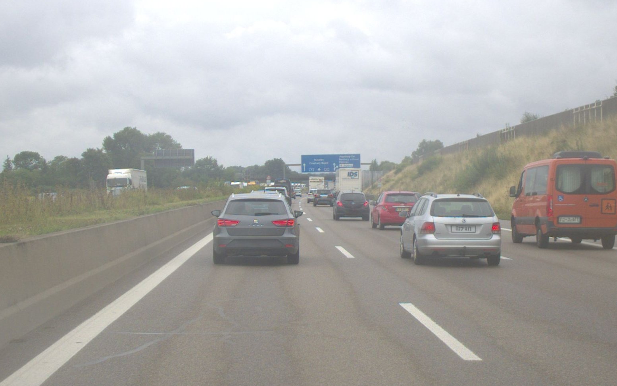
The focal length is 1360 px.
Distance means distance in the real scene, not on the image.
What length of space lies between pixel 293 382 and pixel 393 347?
2.61 m

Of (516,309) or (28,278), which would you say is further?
(516,309)

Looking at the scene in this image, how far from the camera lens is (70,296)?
634 inches

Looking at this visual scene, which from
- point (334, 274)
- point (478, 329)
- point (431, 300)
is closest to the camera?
point (478, 329)

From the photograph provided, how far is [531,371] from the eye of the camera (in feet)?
37.8

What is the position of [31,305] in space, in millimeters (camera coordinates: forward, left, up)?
(14011, 2863, -1161)

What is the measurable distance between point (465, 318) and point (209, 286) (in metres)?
5.85

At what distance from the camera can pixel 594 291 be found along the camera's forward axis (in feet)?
68.9

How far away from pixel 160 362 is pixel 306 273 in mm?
12838

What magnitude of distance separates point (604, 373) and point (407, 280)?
37.6 feet

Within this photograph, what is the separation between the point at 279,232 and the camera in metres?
25.2

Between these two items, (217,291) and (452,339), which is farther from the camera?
(217,291)

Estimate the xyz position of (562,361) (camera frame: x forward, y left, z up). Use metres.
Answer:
(12.41, -2.30, -1.52)

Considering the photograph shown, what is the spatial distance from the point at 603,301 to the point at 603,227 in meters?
14.9

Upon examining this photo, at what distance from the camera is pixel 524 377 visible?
37.2 feet

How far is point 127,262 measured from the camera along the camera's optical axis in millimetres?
22516

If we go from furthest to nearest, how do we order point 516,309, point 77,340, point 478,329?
point 516,309
point 478,329
point 77,340

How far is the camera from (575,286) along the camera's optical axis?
22.1 m

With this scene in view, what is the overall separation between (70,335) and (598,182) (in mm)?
22139

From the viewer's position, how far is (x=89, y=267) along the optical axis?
1838cm

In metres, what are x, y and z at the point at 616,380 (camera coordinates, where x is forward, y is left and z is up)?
(11.12, -2.50, -1.51)

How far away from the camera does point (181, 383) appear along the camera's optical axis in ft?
35.1

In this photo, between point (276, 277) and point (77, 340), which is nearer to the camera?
point (77, 340)
